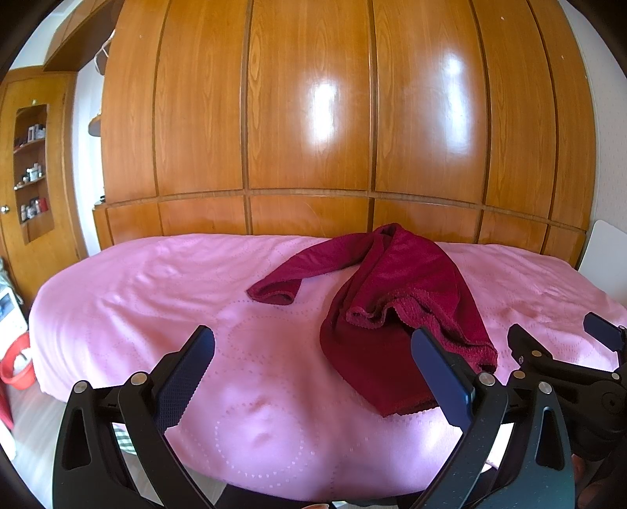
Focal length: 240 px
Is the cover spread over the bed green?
No, it's pink.
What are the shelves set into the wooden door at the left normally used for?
They are normally used for storing or displaying small items.
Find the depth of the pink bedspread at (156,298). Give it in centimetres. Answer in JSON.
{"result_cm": 42.1}
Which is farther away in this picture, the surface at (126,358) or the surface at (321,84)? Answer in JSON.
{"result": "surface at (321,84)"}
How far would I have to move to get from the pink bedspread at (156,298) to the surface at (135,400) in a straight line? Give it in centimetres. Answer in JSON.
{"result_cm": 45.8}
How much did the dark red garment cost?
I can't tell the garment's price from a photo.
